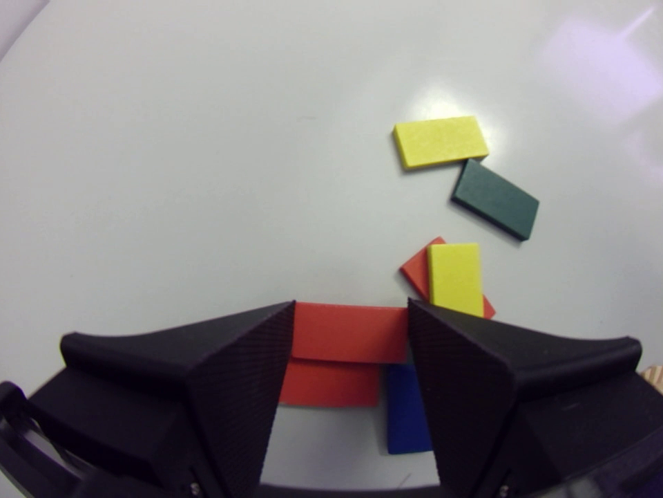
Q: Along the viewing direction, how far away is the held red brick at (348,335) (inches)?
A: I'd estimate 5.4 inches.
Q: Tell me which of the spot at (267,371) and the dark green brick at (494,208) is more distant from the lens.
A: The dark green brick at (494,208).
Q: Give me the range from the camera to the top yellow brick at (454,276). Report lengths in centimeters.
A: The camera is 11.3 centimeters from the top yellow brick at (454,276).
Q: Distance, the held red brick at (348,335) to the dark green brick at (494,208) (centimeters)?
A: Somewhere around 8.6 centimeters.
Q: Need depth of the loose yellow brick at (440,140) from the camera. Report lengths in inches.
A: Looks like 5.0 inches.
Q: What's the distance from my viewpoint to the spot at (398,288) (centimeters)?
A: Looks like 12.4 centimeters.
